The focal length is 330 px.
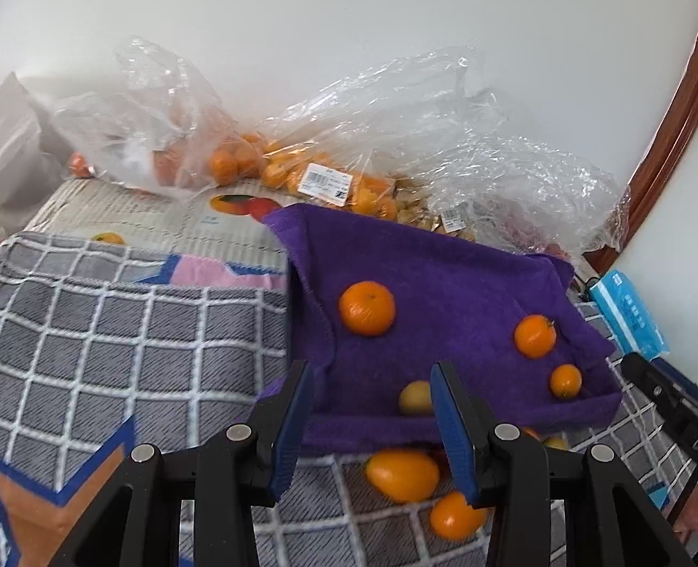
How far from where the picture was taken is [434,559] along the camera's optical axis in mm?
139

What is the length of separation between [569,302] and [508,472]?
0.35 metres

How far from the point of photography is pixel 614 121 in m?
0.41

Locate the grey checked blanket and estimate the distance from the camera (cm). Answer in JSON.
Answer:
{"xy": [107, 352], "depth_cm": 17.2}

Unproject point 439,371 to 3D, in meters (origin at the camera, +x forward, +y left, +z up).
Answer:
(0.106, -0.030, -0.029)

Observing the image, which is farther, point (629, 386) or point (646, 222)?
point (646, 222)

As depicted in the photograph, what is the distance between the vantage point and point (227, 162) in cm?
33.3

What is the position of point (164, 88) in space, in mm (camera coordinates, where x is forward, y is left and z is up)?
(186, 139, 142)

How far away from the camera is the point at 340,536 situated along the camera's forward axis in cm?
14.0

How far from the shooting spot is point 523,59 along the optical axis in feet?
1.15

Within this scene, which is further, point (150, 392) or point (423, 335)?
point (423, 335)

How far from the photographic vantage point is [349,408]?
0.20m

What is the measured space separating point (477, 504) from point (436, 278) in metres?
0.28

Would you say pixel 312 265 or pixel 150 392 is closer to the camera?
pixel 150 392

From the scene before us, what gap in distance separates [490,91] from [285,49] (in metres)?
0.28

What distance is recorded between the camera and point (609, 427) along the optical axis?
0.809 feet

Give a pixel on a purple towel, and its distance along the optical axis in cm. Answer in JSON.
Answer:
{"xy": [447, 281], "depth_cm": 33.3}

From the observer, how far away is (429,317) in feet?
0.94

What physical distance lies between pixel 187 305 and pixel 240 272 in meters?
0.06

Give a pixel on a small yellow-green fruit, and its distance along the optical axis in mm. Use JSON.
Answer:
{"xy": [415, 398], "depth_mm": 196}
